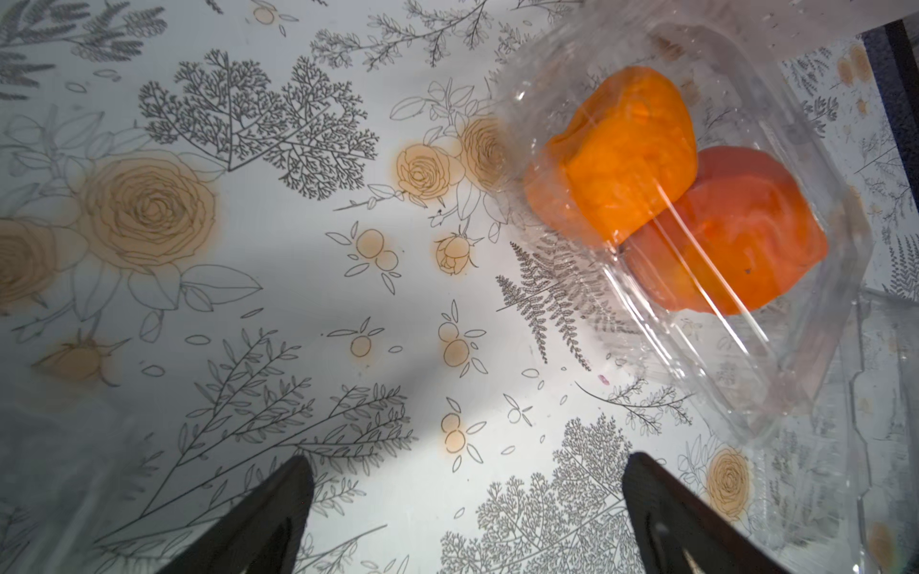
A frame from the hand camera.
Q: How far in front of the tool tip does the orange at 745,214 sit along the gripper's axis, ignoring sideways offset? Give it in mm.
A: Approximately 72 mm.
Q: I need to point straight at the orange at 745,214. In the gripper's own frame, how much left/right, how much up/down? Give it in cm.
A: Move the gripper 11.9 cm right and 5.2 cm up.
